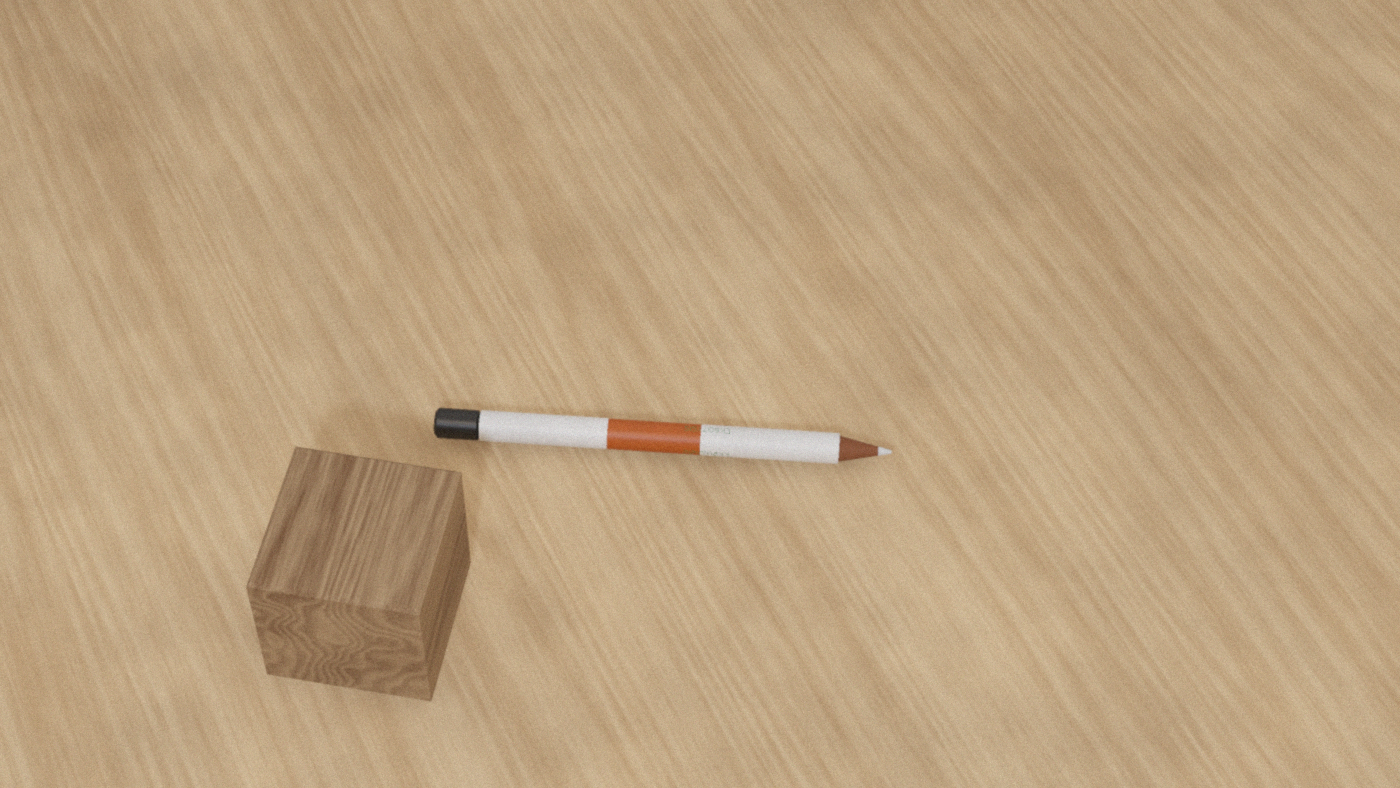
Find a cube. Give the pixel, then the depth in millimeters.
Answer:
(361, 573), 676 millimeters

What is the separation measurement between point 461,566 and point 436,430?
5.7 cm

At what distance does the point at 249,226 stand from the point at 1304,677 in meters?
0.376

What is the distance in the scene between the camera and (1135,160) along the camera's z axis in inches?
33.30

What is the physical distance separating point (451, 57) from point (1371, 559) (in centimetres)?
36.6

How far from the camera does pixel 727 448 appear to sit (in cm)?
75.7

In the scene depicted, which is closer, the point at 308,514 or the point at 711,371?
the point at 308,514

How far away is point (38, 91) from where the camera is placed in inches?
33.75

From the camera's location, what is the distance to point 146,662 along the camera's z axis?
0.714 meters

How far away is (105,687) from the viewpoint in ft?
2.326

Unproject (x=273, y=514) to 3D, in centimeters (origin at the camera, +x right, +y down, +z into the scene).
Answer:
(-12.2, 3.4, 68.8)

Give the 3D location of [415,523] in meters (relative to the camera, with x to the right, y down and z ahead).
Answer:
(-0.081, 0.037, 0.686)

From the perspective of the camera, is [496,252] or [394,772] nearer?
[394,772]

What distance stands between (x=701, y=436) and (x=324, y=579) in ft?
0.458

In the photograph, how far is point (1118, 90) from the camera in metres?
0.867

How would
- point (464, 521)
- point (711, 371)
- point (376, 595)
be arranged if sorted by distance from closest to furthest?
point (376, 595)
point (464, 521)
point (711, 371)

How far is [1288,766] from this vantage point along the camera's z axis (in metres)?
0.700

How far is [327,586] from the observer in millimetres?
673
